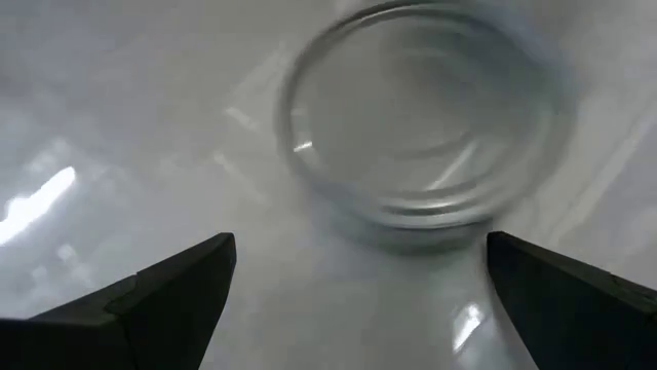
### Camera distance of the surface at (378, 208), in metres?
0.126 metres

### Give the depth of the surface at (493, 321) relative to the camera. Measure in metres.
0.105 metres

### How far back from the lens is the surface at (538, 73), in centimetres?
13.5 centimetres

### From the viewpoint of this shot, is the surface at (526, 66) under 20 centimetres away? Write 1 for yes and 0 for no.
1

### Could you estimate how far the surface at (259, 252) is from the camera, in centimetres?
12.8 centimetres

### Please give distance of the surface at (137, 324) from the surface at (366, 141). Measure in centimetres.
10.2 centimetres

